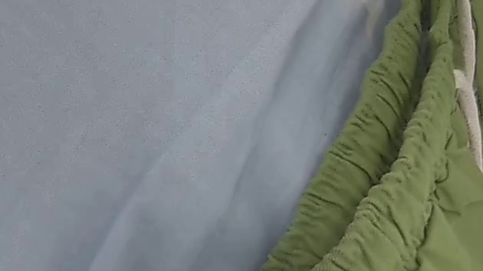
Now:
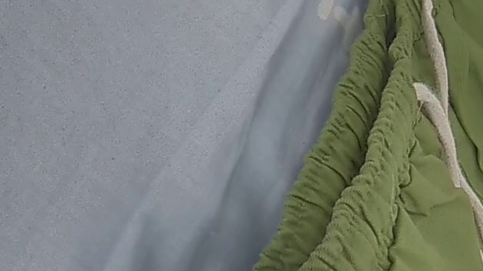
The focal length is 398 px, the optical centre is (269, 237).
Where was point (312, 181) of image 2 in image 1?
[330, 179]
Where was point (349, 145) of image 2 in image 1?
[378, 139]
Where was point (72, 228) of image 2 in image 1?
[48, 223]
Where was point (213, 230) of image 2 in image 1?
[217, 230]
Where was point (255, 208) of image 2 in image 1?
[268, 208]
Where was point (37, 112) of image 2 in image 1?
[13, 79]
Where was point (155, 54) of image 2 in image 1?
[159, 19]
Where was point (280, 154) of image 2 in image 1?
[296, 145]
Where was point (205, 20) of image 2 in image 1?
out of view
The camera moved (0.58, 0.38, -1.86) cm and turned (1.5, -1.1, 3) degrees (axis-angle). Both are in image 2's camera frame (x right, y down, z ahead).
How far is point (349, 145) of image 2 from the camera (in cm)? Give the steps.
In image 1: (378, 139)
Lens distortion: small
Without the rotation = (378, 139) rotated by (-1.5, 1.1, -3) degrees = (381, 144)
Parallax in x = 381 - 349 = 32 px
Pixels from centre = 381 - 269 = 112 px
Depth = (focal length * move right - pixels from centre * move ahead) / parallax = (398 * 0.58 - 112 * (-1.86)) / 32 = (230.84 - (-208.32)) / 32 = 439.16 / 32 = 13.7 cm
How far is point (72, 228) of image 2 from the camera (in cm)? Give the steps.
In image 1: (48, 223)
Lens distortion: too large to triangulate
Depth by eye ≈ 9.7 cm
